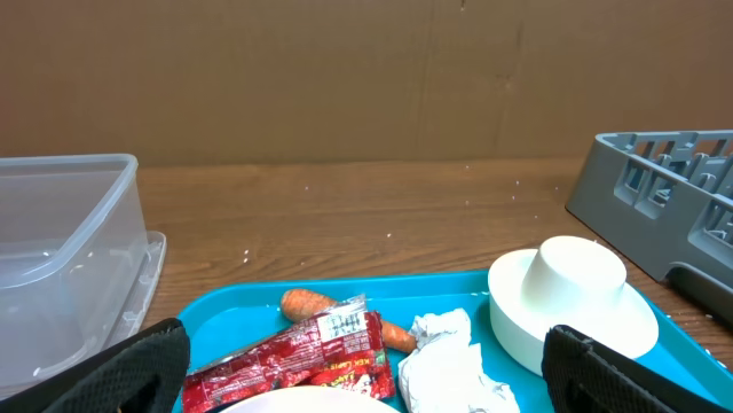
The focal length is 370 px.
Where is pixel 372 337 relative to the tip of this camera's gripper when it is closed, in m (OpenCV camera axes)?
(0.005, 0.061, 0.175)

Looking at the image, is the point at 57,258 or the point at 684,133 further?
the point at 684,133

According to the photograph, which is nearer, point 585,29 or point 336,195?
point 336,195

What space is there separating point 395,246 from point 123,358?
0.367m

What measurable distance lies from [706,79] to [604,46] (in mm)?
231

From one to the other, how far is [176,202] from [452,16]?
469mm

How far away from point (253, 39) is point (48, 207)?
320mm

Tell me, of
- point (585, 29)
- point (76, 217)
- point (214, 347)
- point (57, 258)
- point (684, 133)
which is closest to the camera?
point (57, 258)

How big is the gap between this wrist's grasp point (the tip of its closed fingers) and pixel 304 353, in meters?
0.183

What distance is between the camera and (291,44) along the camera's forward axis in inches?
20.77

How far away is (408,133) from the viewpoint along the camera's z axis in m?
0.621

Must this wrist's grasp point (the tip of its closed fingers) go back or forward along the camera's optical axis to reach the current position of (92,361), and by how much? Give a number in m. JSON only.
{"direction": "back", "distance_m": 0.027}

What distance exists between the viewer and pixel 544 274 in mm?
268

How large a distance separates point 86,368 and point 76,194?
0.379 meters

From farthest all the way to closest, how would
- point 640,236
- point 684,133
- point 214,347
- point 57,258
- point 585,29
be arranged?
point 585,29, point 684,133, point 640,236, point 214,347, point 57,258

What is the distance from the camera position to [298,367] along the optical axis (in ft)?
0.842

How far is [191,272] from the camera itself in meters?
0.377

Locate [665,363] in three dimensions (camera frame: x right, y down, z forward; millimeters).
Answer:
(241, 125, 297)

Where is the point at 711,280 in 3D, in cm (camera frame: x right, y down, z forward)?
(31.3, 6.6, 33.4)

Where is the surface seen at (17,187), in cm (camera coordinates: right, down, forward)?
(-33.3, -1.9, 35.1)

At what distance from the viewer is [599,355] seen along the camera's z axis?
7.5cm

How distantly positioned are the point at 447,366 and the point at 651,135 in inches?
17.41

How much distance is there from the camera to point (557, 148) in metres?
0.682

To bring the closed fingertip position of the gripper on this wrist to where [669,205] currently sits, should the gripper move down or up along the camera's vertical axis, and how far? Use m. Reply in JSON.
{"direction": "up", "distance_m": 0.036}

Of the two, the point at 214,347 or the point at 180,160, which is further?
the point at 180,160

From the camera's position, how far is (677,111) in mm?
685

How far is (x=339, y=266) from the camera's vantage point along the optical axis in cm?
39.2
